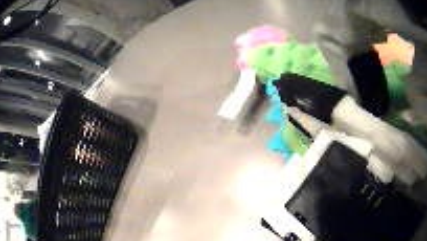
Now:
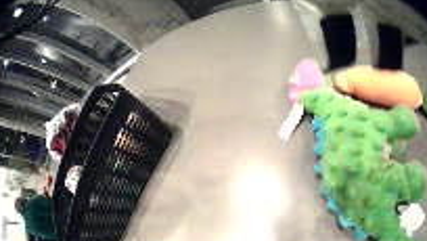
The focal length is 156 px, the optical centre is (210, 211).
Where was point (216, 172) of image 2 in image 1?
[180, 184]
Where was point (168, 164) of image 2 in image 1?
[135, 169]
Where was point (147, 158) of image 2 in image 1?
[114, 166]
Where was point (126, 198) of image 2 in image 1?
[96, 211]
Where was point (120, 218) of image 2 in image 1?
[92, 234]
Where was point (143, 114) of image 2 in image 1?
[99, 120]
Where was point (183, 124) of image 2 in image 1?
[148, 124]
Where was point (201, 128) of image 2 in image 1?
[167, 129]
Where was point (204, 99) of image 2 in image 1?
[172, 93]
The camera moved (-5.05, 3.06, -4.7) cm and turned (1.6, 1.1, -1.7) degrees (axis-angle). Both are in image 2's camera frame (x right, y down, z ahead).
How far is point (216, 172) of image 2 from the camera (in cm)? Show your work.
Same point in image 1: (180, 184)
Lens distortion: small
Without the rotation = (180, 184) rotated by (-1.6, -1.1, 1.7) degrees = (178, 187)
Shift in x = 178 − 216 = -38 px
Pixels from centre = 178 − 210 = -32 px
Depth = (focal length × move right − pixels from centre × move ahead) / shift = (156 × (-5.05) − (-32) × (-4.7)) / (-38) = (-787.8 − 150.4) / (-38) = -938.2 / (-38) = 24.7 cm
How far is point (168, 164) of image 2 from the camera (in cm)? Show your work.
Same point in image 1: (135, 169)
Lens distortion: too large to triangulate
Estimated depth ≈ 29.9 cm
